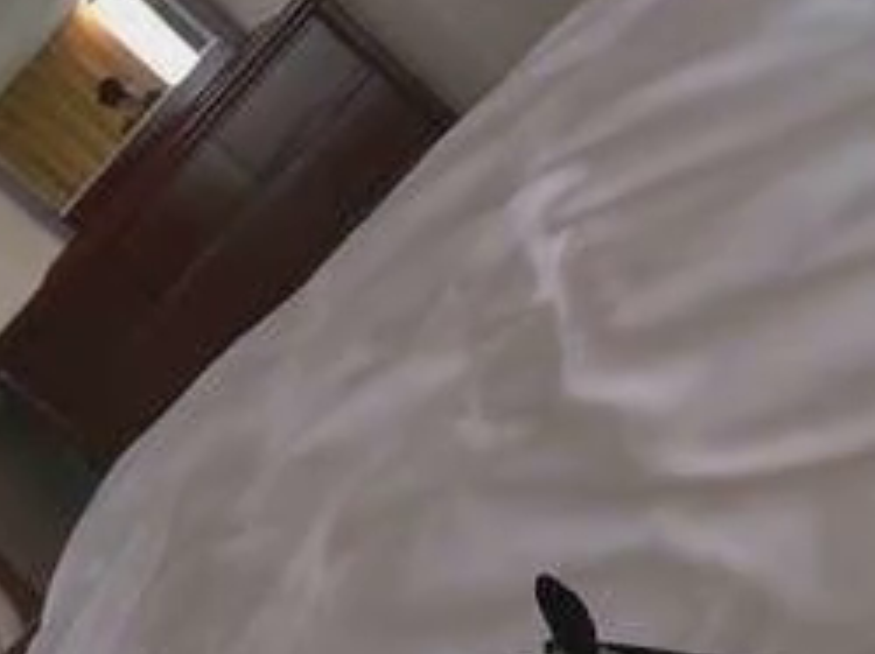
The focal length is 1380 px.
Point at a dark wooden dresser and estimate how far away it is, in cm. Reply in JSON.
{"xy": [246, 183], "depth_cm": 303.8}
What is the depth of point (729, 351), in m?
0.520
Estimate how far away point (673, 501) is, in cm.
49.1
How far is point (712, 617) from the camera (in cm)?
42.6
